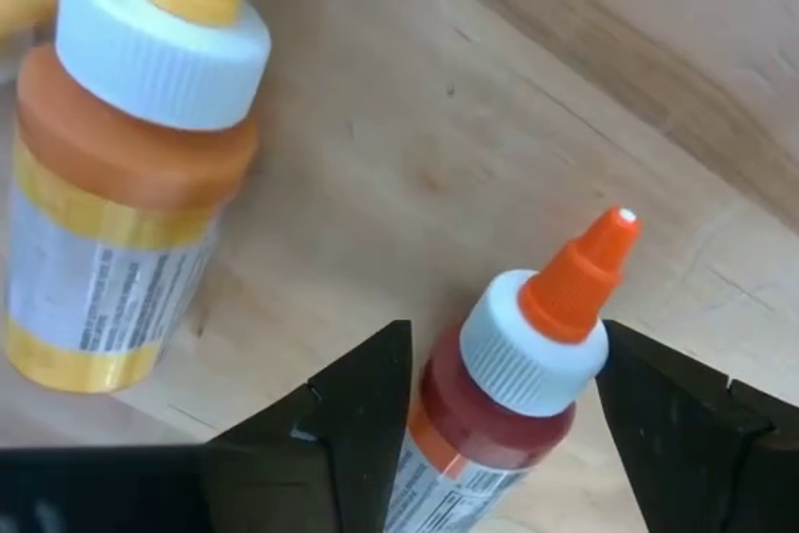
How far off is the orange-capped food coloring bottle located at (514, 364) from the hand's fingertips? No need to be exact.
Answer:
2 centimetres from the fingertips.
